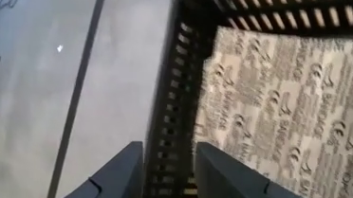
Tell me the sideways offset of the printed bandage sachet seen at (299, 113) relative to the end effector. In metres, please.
right 0.073
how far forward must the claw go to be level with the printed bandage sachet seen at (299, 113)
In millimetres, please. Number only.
51
